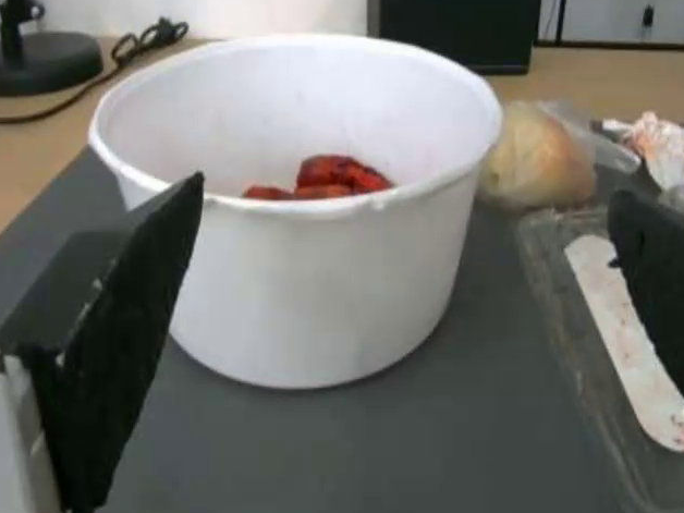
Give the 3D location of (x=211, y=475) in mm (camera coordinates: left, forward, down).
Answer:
(59, 248, 74)

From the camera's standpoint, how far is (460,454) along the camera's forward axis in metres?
0.255

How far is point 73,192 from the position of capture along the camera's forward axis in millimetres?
439

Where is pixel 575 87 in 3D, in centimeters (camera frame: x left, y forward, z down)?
(-28.6, 62.3, -15.5)

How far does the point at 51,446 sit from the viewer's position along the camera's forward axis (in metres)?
0.079

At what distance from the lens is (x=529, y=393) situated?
0.279 m

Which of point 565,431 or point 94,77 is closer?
point 565,431

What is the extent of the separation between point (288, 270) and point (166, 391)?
96 mm

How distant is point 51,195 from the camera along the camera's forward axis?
1.417 feet

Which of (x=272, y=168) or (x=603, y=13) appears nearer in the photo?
(x=272, y=168)

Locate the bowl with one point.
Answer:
(304, 196)

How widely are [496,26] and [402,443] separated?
48.8cm

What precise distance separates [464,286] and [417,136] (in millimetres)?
84

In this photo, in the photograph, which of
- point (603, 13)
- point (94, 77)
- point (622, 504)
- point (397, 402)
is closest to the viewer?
point (622, 504)

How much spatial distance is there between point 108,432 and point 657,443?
25.7 cm

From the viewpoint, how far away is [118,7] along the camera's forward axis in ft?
2.585

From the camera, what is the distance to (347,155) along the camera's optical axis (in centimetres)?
40.1

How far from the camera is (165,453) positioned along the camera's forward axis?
257 mm
